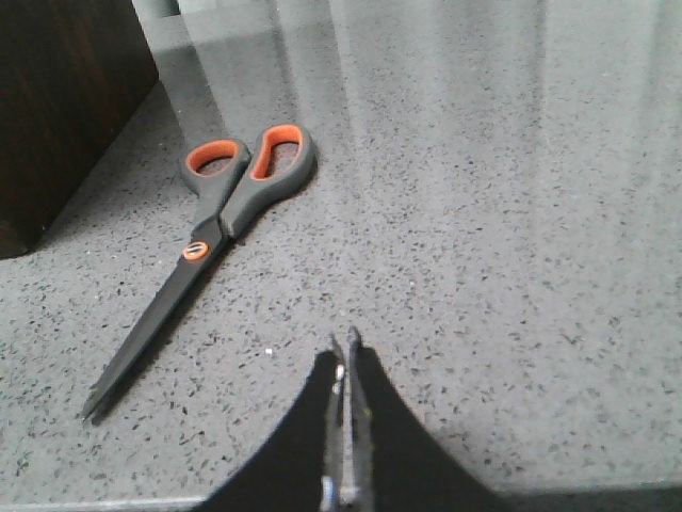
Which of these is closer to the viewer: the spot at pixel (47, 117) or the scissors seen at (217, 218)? The scissors seen at (217, 218).
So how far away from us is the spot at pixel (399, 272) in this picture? 21.0cm.
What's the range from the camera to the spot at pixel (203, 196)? 26.6cm.
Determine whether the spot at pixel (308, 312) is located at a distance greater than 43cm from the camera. No.
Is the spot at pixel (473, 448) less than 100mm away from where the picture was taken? No.
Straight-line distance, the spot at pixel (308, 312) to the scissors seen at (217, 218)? 8.0cm.
